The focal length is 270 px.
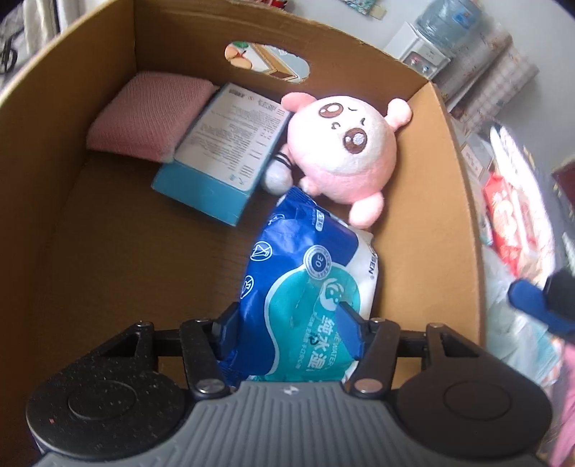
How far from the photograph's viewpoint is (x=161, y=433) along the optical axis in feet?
0.128

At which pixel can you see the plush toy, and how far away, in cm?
(345, 151), 18.2 cm

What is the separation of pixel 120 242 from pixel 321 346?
15.5cm

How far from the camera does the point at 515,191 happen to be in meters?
0.336

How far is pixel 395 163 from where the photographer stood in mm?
210

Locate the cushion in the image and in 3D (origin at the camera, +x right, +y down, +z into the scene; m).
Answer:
[147,115], at (-0.113, -0.098, 0.172)

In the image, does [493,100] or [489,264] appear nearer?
[489,264]

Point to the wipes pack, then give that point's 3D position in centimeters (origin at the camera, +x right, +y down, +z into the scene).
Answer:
(306, 287), at (0.8, 2.5, 14.0)

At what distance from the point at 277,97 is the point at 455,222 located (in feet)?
0.630

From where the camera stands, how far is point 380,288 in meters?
0.191

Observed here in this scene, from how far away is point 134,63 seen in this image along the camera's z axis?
0.606 feet

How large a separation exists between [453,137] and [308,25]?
0.476 feet

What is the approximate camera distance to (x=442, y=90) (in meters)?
1.331

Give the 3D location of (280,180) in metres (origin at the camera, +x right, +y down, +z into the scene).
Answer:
(-0.008, -0.045, 0.200)

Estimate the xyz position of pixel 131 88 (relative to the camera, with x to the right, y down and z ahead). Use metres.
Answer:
(-0.141, -0.133, 0.175)

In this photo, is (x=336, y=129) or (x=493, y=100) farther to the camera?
(x=493, y=100)

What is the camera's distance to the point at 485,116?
1.290 m

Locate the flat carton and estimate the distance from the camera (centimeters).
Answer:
(223, 151), 19.0 centimeters

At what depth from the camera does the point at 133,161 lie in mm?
186

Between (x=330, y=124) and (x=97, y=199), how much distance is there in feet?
0.621

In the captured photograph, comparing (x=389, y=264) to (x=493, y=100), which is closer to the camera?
(x=389, y=264)
